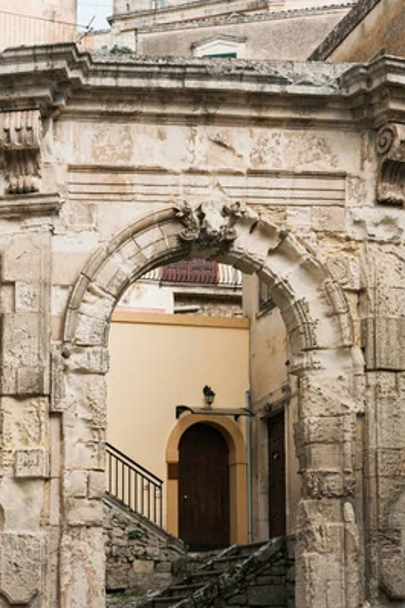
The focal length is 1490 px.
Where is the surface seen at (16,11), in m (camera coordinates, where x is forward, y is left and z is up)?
(20.75, 2.58, 4.05)

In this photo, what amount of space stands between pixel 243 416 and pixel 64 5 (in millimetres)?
6255

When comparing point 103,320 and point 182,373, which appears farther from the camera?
point 182,373

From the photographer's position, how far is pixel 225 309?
79.4ft

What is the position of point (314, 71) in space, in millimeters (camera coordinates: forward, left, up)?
(11583, -864, 1805)

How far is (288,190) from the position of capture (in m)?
11.4

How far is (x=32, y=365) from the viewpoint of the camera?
35.3 ft

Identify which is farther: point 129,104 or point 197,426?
point 197,426

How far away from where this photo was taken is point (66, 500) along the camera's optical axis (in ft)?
35.0

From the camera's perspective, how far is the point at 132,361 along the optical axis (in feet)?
67.4

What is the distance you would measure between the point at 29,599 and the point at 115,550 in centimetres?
722

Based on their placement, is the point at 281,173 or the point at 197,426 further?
the point at 197,426

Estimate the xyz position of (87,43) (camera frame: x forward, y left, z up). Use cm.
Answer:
(3308, 253, 576)

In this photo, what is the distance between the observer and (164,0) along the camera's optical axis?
37474 mm

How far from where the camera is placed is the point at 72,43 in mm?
10557

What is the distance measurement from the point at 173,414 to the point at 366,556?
32.1ft

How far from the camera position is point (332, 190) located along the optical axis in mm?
11384

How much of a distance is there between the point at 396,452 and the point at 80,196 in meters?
3.03

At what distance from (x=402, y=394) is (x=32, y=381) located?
277 centimetres

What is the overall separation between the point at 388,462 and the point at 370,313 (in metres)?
1.12

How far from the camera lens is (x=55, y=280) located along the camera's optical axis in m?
11.0
